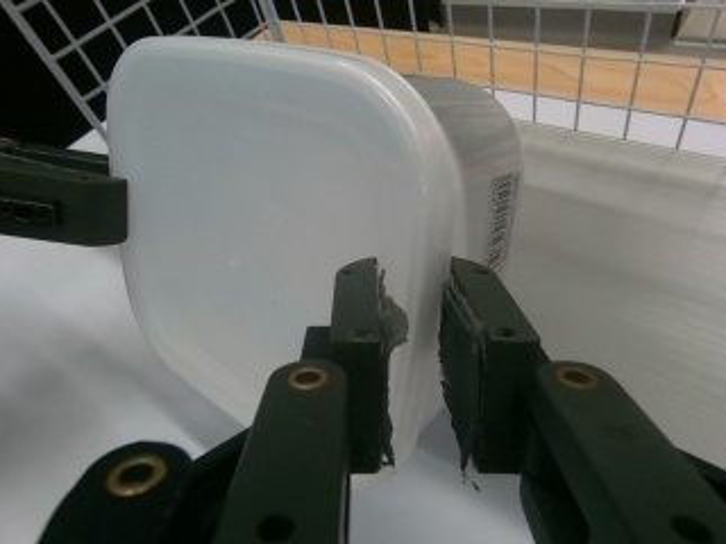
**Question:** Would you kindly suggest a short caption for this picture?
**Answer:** Robot gripper at a white plastic tub

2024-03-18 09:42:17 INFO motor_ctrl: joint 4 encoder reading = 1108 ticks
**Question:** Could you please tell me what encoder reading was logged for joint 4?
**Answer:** 1108 ticks

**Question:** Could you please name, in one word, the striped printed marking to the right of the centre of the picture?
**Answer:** Barcode

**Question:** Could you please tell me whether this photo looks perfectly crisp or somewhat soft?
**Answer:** The photo looks somewhat soft, with fine details slightly blurred.

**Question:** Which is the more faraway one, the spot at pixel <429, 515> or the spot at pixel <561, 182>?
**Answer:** The spot at pixel <561, 182>, by depth.

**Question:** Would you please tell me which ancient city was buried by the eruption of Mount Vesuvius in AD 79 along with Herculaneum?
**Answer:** The city of Pompeii was buried by that eruption.

